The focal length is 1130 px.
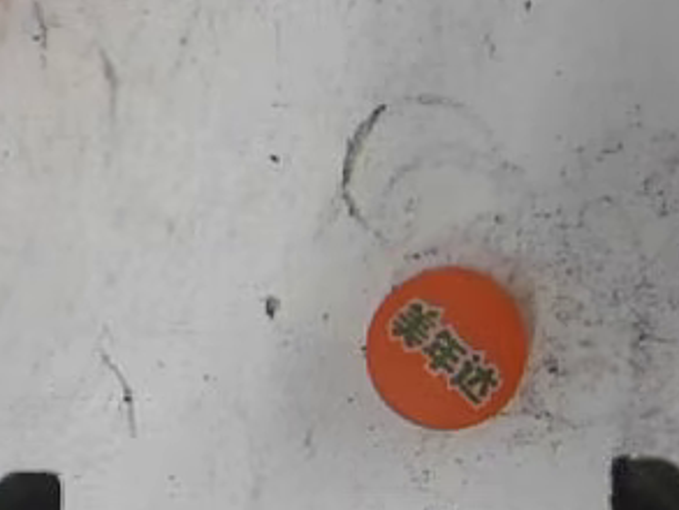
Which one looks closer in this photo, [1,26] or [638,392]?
[638,392]

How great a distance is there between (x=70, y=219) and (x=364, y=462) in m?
0.075

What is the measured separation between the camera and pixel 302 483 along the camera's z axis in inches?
8.58

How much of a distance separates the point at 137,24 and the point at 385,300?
7.3 cm

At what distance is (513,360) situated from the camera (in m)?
0.201

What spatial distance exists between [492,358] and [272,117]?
6.3cm

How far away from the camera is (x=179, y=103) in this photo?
0.731 ft

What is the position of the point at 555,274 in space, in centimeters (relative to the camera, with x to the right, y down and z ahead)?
(4.0, 0.4, 21.1)

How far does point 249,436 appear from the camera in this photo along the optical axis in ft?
0.721

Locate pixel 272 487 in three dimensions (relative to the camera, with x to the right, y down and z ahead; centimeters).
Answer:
(-1.3, 4.5, 21.9)

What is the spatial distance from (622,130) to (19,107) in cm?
11.6

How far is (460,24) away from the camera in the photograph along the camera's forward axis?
214 mm

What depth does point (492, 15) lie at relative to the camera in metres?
0.213

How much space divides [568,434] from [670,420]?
1.9 centimetres

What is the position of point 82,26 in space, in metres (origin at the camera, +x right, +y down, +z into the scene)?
(-0.050, -0.044, 0.226)

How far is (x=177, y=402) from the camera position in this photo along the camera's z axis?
0.729 feet

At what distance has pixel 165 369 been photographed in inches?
8.77

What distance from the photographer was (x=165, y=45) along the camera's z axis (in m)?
0.223

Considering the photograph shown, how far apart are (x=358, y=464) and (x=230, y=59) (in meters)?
0.082
